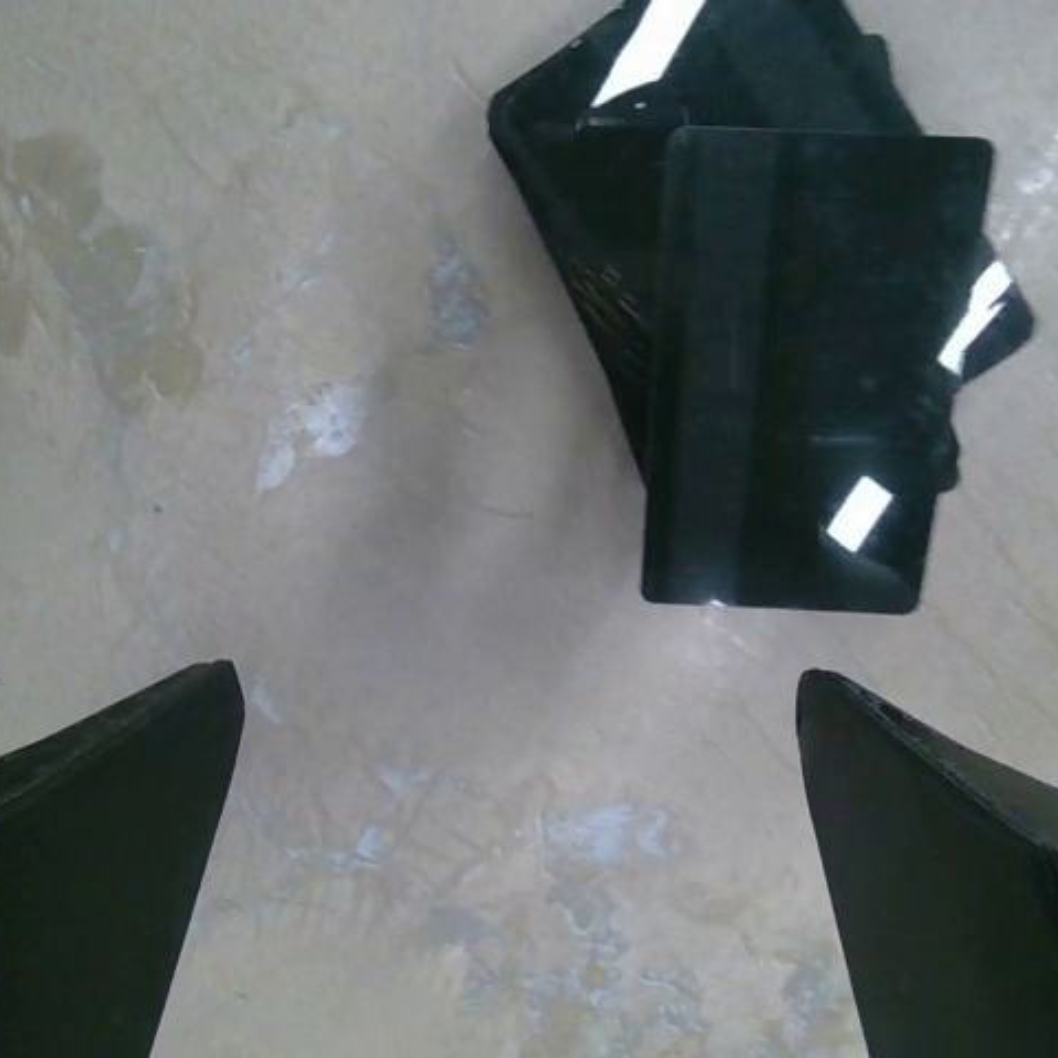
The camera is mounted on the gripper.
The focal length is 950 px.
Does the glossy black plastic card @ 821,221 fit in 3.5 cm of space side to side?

no

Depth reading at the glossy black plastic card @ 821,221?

15.8 cm

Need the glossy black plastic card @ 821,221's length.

8.4 cm

